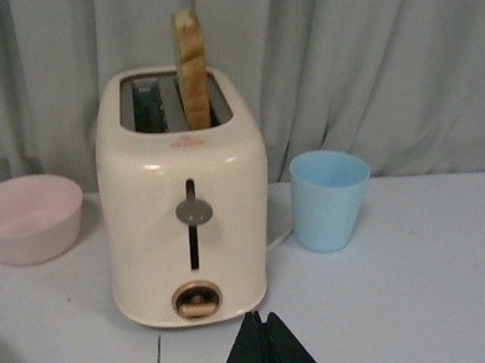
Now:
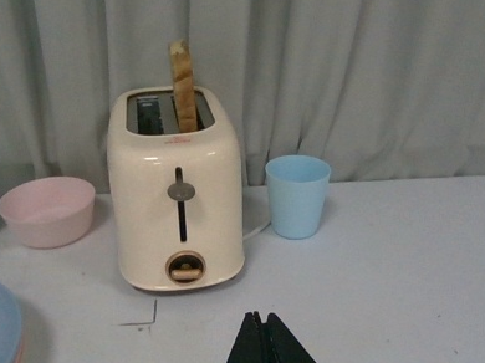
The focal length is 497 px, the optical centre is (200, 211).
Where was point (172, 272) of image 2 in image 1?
[180, 307]
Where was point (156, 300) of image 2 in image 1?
[160, 337]
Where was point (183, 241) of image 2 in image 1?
[194, 269]
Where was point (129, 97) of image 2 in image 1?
[123, 81]
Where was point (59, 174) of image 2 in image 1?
[39, 171]
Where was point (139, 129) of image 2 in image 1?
[137, 124]
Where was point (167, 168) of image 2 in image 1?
[174, 179]
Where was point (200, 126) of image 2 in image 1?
[214, 120]
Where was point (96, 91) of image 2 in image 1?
[82, 73]
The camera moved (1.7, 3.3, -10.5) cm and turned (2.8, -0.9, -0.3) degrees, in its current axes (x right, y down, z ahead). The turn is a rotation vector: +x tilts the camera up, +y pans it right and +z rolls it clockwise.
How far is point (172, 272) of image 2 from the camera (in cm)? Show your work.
Same point in image 1: (180, 307)
Lens distortion: small
With the camera's turn undone = (180, 307) rotated by (-2.8, 0.9, 0.3) degrees = (187, 332)
Shift in y = 332 - 272 = 60 px
Pixels from centre = 332 - 211 = 121 px
Depth = (focal length * move down - pixels from centre * move ahead) / shift = (497 * 3.3 - 121 * (-10.5)) / 60 = (1640.1 - (-1270.5)) / 60 = 2910.6 / 60 = 48.5 cm
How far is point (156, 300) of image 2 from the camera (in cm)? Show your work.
Same point in image 1: (160, 337)
Lens distortion: small
With the camera's turn undone = (160, 337) rotated by (-2.8, 0.9, 0.3) degrees = (167, 363)
Shift in y = 363 - 300 = 63 px
Pixels from centre = 363 - 211 = 152 px
Depth = (focal length * move down - pixels from centre * move ahead) / shift = (497 * 3.3 - 152 * (-10.5)) / 63 = (1640.1 - (-1596)) / 63 = 3236.1 / 63 = 51.4 cm
